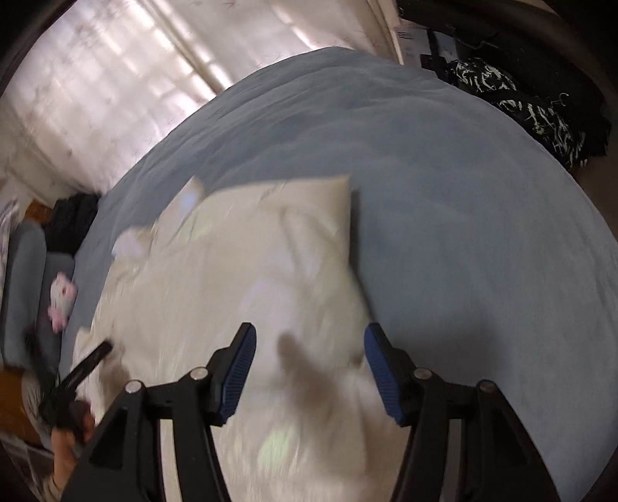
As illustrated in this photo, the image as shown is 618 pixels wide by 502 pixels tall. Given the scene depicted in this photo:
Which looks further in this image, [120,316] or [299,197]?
[120,316]

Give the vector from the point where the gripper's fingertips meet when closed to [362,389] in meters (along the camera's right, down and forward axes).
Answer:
(0.034, 0.046, 0.010)

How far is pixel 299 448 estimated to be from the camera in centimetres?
13.0

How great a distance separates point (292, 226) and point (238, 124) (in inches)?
17.48

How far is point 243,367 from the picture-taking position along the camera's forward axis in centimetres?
9.2

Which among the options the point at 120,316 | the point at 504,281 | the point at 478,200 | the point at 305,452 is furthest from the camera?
the point at 120,316

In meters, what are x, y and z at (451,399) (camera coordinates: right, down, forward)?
(0.050, 0.047, 0.063)

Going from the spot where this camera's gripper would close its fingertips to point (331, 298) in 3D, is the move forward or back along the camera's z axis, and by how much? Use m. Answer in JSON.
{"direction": "forward", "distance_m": 0.047}

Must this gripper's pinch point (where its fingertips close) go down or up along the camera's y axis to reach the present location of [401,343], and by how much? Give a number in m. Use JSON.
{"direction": "down", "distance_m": 0.025}

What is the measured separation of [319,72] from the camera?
1.651ft

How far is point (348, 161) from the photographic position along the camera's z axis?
0.287 m

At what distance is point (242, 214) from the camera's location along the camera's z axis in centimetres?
28.7

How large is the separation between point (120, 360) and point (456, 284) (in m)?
0.456

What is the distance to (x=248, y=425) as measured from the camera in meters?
0.153

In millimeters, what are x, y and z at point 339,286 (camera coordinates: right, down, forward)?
(22, 16, 178)

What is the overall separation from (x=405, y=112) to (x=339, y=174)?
17.3 cm

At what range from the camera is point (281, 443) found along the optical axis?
0.447 ft

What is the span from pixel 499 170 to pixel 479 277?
0.146 metres

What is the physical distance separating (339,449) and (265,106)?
2.119 feet

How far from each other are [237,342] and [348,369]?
8.6cm

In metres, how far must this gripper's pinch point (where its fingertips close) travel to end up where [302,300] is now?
0.055

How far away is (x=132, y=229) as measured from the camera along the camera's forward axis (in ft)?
1.118

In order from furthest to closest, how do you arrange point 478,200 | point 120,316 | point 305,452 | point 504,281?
point 120,316, point 478,200, point 504,281, point 305,452

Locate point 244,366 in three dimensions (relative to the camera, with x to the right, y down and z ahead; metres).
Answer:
(-0.029, 0.044, 0.093)

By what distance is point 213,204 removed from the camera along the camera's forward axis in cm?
31.5

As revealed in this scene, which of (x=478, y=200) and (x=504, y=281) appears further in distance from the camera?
(x=478, y=200)

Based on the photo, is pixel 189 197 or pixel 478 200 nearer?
pixel 478 200
